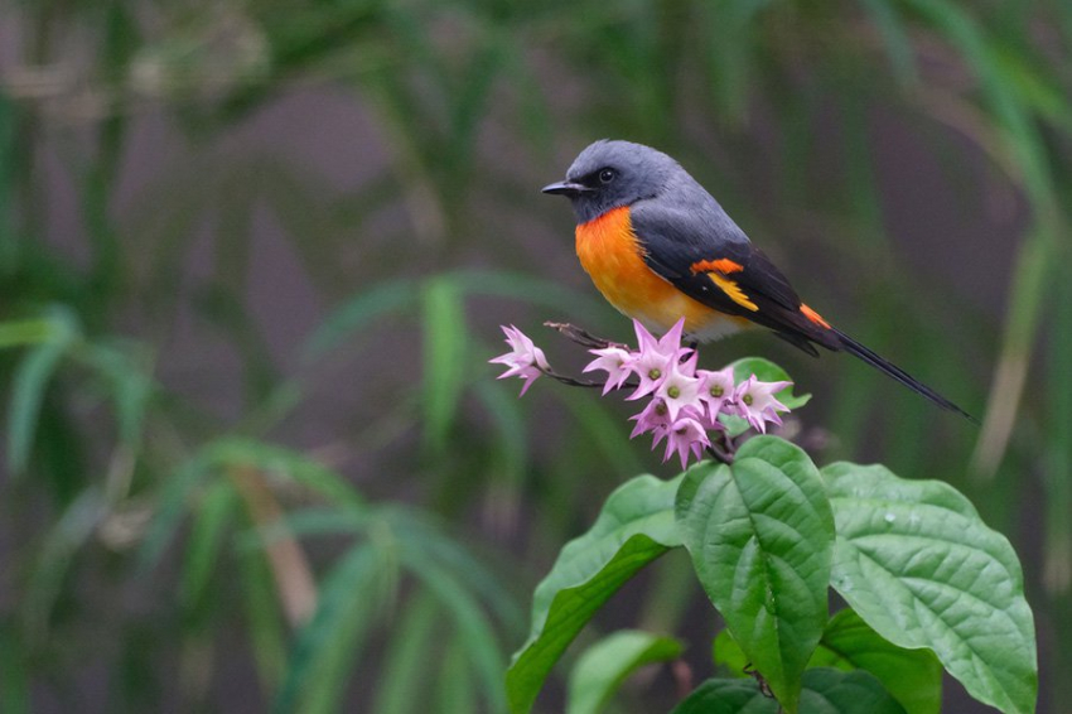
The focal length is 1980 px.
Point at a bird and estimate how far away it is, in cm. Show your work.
Pixel: (690, 256)
Edge pixels: (561, 181), (974, 419)
Span in the image = sqrt((974 - 561)^2 + (419 - 181)^2) = 477 px
Physical span: about 14.3 cm
Depth = focal length * physical span / span in the image = 1980 * 14.3 / 477 = 59.4 cm
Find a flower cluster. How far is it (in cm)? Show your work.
Pixel: (665, 387)
Edge pixels: (491, 360), (781, 420)
Span in the image = sqrt((781 - 491)^2 + (420 - 360)^2) = 296 px
Physical span: about 7.9 cm
Depth = focal length * physical span / span in the image = 1980 * 7.9 / 296 = 52.8 cm
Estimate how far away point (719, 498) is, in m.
0.55
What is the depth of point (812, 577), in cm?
53.9
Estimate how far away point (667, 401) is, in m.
0.51
